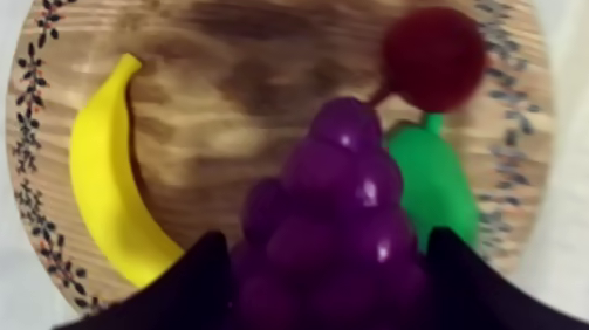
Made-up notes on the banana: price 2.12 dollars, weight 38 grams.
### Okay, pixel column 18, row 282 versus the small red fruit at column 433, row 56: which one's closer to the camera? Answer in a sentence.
Looking at pixel column 18, row 282 and the small red fruit at column 433, row 56, what sits nearer the lens is the small red fruit at column 433, row 56.

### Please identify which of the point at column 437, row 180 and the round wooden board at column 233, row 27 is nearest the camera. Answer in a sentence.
In the depth comparison of the point at column 437, row 180 and the round wooden board at column 233, row 27, the closer one is the point at column 437, row 180.

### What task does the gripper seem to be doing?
It seems to be picking up or placing the purple grapes on the board.

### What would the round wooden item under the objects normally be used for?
Serving or holding food

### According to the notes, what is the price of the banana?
2.12 dollars

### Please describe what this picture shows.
A gripper's dark fingers are around a bunch of purple toy grapes above a round wooden board with a patterned border, which also holds a yellow banana, a round red item and a green item.

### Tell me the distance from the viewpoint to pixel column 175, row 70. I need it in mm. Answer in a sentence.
Looking through the camera, pixel column 175, row 70 is about 225 mm away.

